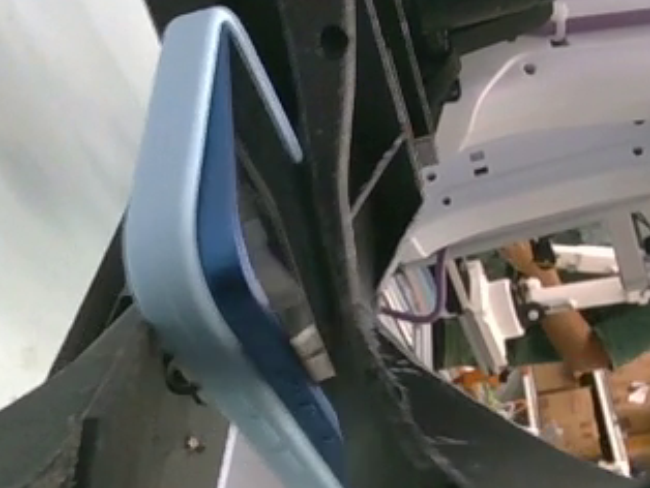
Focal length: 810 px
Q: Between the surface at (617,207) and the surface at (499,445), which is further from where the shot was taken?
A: surface at (617,207)
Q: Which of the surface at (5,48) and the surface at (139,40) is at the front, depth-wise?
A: surface at (5,48)
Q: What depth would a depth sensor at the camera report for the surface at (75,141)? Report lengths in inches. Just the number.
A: 19.0
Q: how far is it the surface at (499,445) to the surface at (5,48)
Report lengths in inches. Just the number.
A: 16.8
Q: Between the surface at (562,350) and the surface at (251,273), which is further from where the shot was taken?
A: surface at (562,350)
